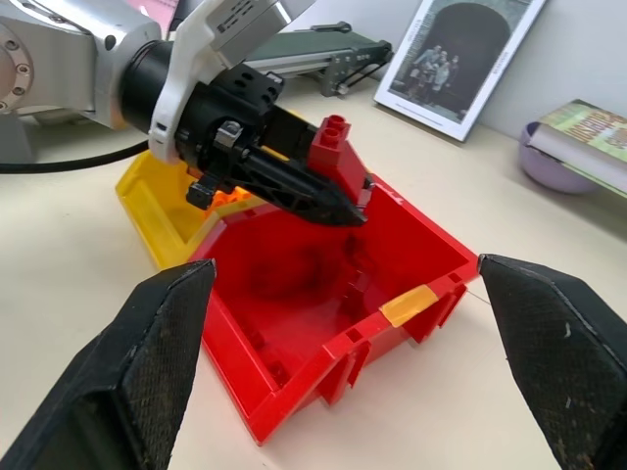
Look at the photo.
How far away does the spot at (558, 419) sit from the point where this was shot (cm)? 7.1 centimetres from the camera.
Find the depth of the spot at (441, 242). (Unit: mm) About 280 millimetres.
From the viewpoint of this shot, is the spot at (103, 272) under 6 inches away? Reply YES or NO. NO
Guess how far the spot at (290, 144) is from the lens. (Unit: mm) About 231 millimetres.
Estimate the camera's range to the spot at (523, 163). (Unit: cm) Looks like 54.2 centimetres.
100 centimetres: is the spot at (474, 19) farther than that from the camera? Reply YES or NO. NO
